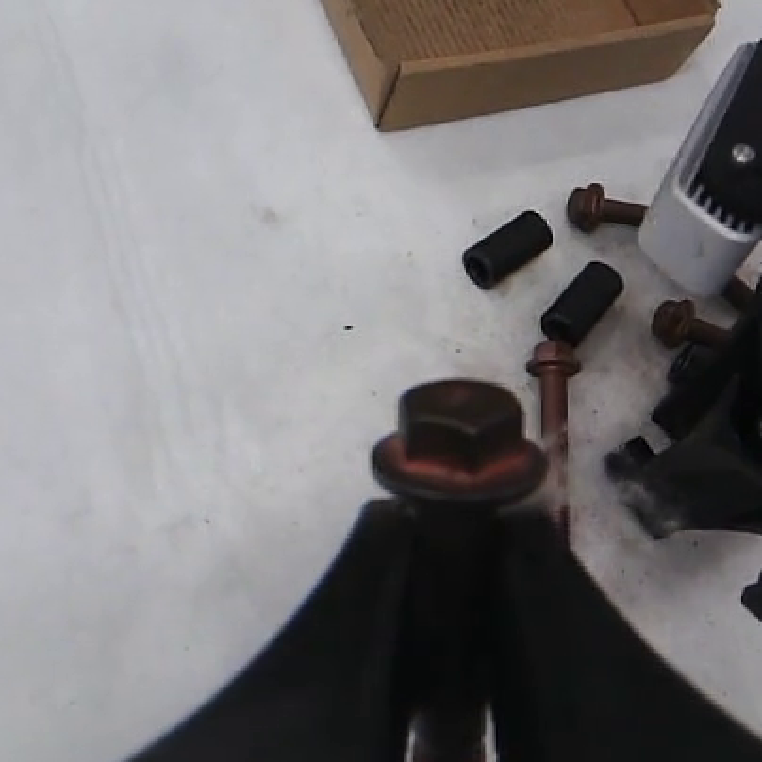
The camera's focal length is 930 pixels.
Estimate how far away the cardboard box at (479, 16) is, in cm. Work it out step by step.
Actual size ~ 16.9 cm
Endpoints: (327, 16), (715, 16)
Size in the image = 715 - 327 = 388 px
Depth = focal length * actual size / size in the image = 930 * 16.9 / 388 = 40.5 cm
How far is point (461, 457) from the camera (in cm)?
10.5
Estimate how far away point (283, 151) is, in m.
0.374
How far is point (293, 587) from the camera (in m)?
0.298
